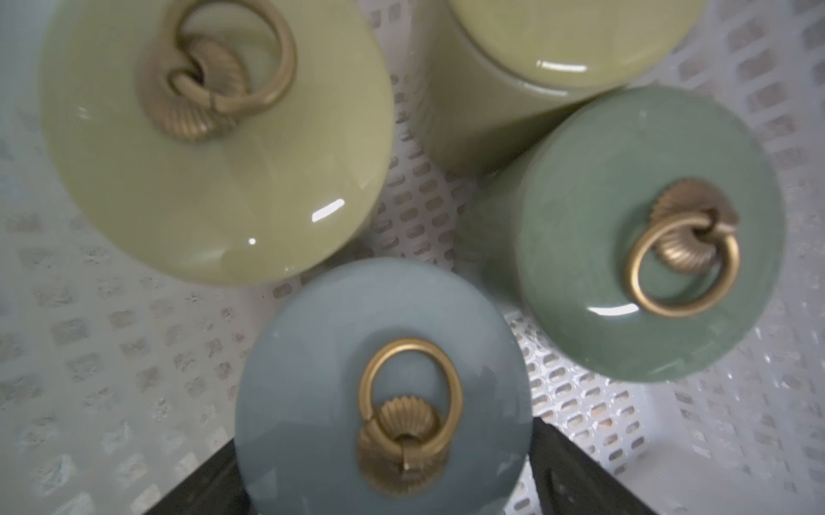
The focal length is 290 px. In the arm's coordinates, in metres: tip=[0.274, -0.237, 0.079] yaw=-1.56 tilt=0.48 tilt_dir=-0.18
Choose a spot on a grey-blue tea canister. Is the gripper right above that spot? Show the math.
Grey-blue tea canister: pixel (385, 419)
Spot straight below the gripper: (403, 429)
Error right in the picture: about -0.007 m
Error up in the picture: about 0.017 m
Picture right, in the arm's axes = (cos(yaw), sin(yaw)) = (cos(-1.56), sin(-1.56)) = (0.011, -1.000)
Picture up, in the arm's axes = (-sin(yaw), cos(yaw)) = (1.000, 0.011)
Move = error right * picture right + error up * picture up = -0.007 * (0.011, -1.000) + 0.017 * (1.000, 0.011) = (0.017, 0.007) m
Goal = tip + move = (0.274, -0.237) + (0.017, 0.007) = (0.291, -0.230) m
Distance to move = sqrt(0.017^2 + 0.007^2) = 0.018 m
Lined up (within 0.02 m)? 0.018 < 0.02, so yes
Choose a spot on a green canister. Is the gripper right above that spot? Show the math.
Green canister: pixel (625, 231)
Spot straight below the gripper: (403, 429)
Error right in the picture: about 0.058 m
Error up in the picture: about 0.059 m
Picture right, in the arm's axes = (cos(yaw), sin(yaw)) = (cos(-1.56), sin(-1.56)) = (0.011, -1.000)
Picture up, in the arm's axes = (-sin(yaw), cos(yaw)) = (1.000, 0.011)
Move = error right * picture right + error up * picture up = 0.058 * (0.011, -1.000) + 0.059 * (1.000, 0.011) = (0.060, -0.057) m
Goal = tip + move = (0.274, -0.237) + (0.060, -0.057) = (0.334, -0.294) m
Distance to move = sqrt(0.060^2 + (-0.057)^2) = 0.083 m
Lined up (within 0.02 m)? 0.083 >= 0.02, so no
